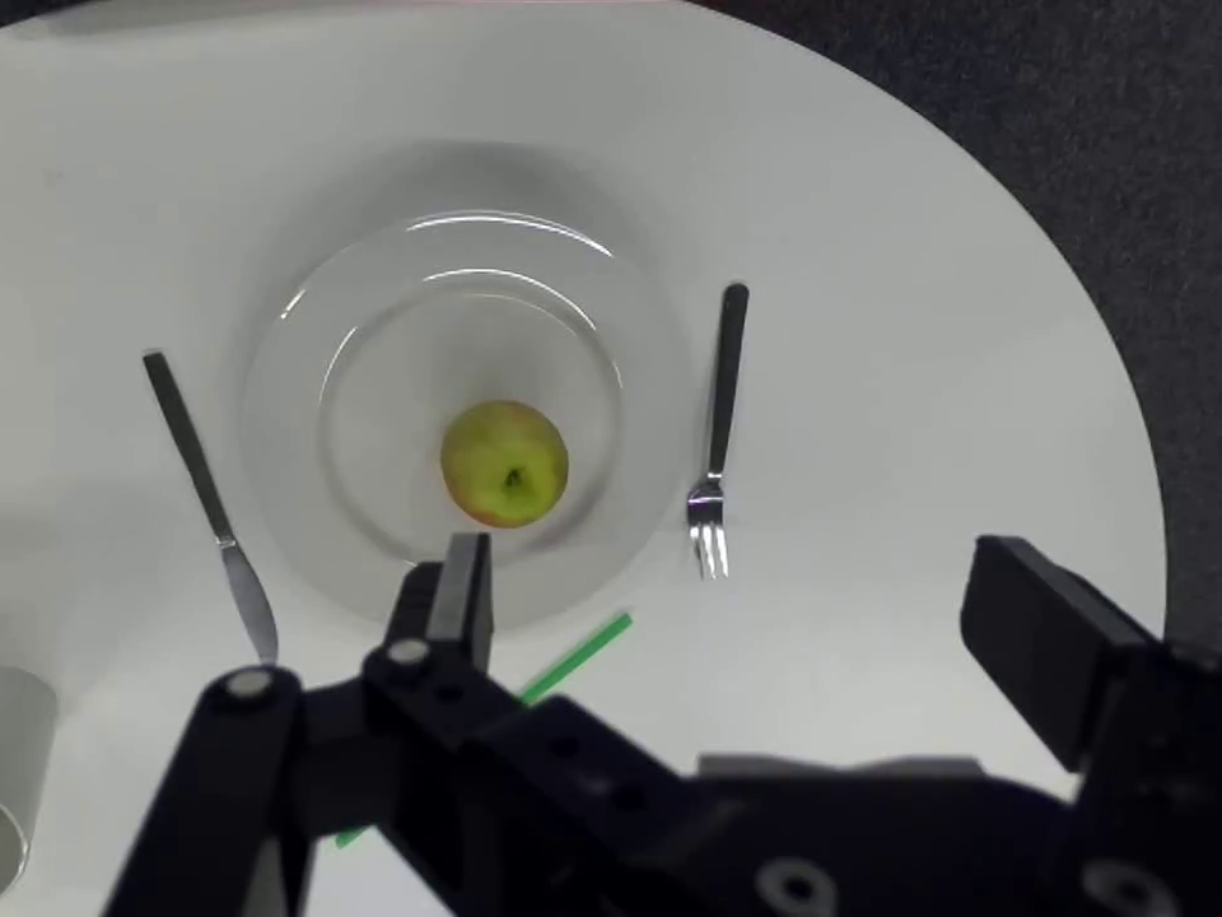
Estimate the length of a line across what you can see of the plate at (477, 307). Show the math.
Actual size ~ 24.9 cm
Edge pixels: (245, 398), (691, 440)
Size in pixels = sqrt((691 - 245)**2 + (440 - 398)**2) = 448 px
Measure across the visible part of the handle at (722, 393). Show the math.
Actual size ~ 11.7 cm
Edge pixels: (712, 477), (737, 283)
Size in pixels = sqrt((737 - 712)**2 + (477 - 283)**2) = 196 px
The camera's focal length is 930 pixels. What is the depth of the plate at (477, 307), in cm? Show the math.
Distance from the camera = focal length * actual size / size in pixels = 930 * 24.9 / 448 = 51.7 cm
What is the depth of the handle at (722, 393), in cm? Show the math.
Distance from the camera = focal length * actual size / size in pixels = 930 * 11.7 / 196 = 55.5 cm
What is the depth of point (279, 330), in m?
0.473
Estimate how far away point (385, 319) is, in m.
0.486
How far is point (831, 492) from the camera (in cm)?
60.2
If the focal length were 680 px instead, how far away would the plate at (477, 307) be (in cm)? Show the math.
Distance from the camera = focal length * actual size / size in pixels = 680 * 24.9 / 448 = 37.8 cm
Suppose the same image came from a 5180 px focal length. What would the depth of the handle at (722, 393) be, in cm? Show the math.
Distance from the camera = focal length * actual size / size in pixels = 5180 * 11.7 / 196 = 309.2 cm
